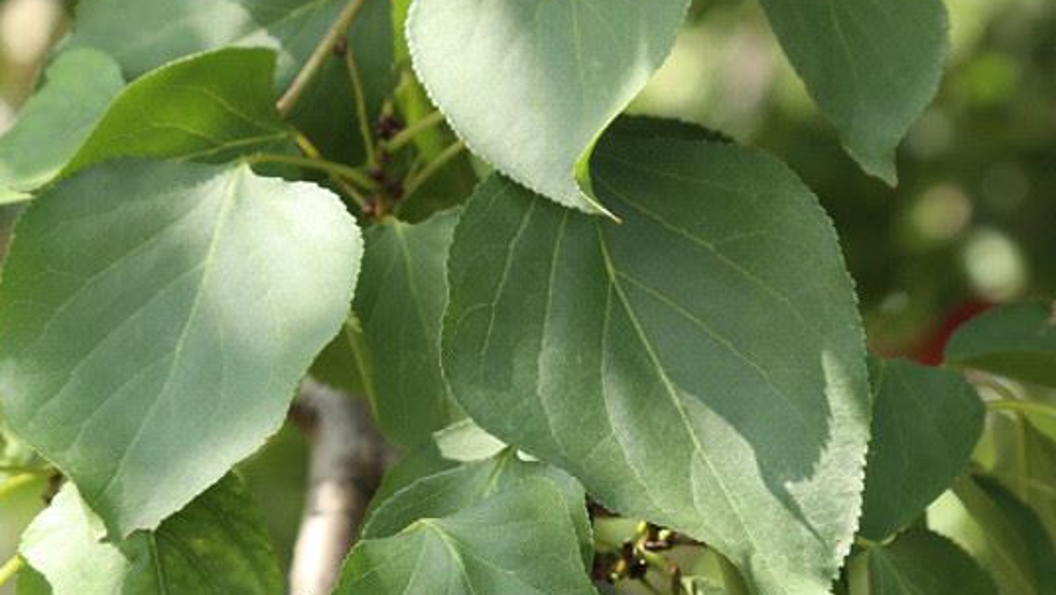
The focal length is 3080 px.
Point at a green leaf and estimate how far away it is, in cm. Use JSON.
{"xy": [676, 357], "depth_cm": 49.3}
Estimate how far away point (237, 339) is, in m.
0.490
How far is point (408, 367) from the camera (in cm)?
52.0
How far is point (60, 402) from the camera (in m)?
0.488
